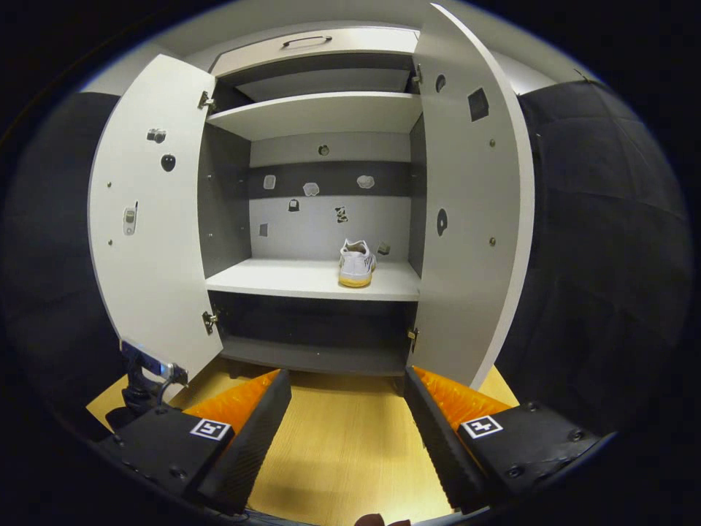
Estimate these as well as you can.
What distance is the spot at x=325, y=131 from the camera at?
=> Approximately 562 millimeters
Less than 1200 millimeters from the camera: is that where the spot at x=393, y=236 is? (Y/N)
=> Y
What's the distance to the spot at x=366, y=228 from the camera position?
=> Approximately 671 millimeters
how far away is the spot at x=298, y=167 from the camera in this shot
=> Approximately 635 millimeters
